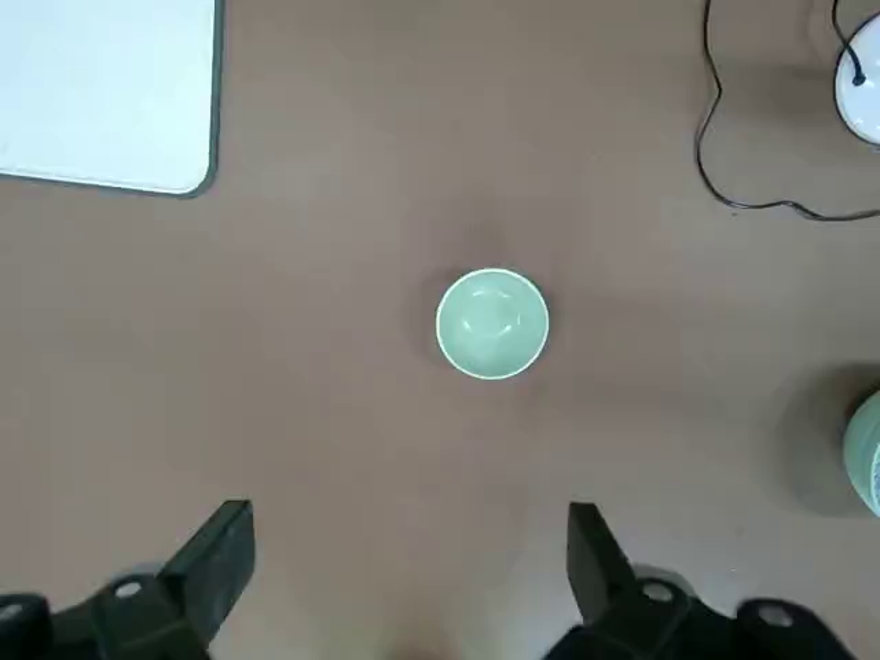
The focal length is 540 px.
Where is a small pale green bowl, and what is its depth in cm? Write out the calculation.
Location: (492, 316)
Edges: (436, 323), (547, 323)
Size in the image = 547 - 436 = 111 px
Real size ~ 12.1 cm
Distance from the camera = focal length * real size / size in the image = 540 * 12.1 / 111 = 58.9 cm
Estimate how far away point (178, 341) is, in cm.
63.0
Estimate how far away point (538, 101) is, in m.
0.579
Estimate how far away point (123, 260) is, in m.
0.612
